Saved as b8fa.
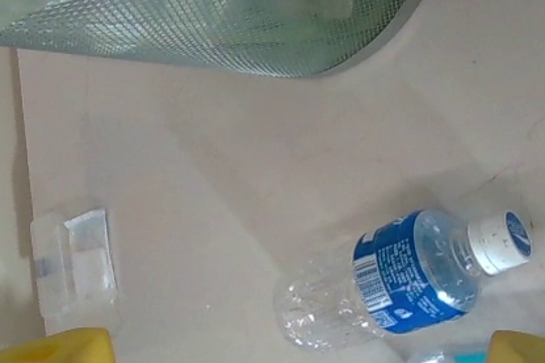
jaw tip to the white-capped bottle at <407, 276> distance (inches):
7.5
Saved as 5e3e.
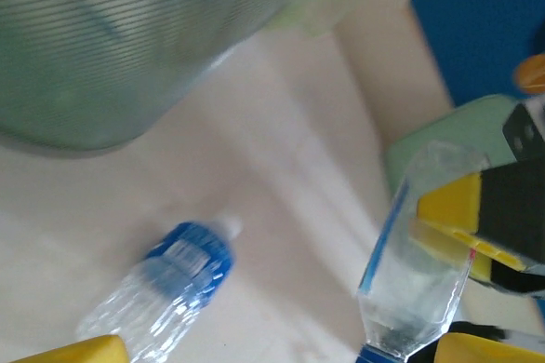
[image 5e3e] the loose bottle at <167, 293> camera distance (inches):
10.8
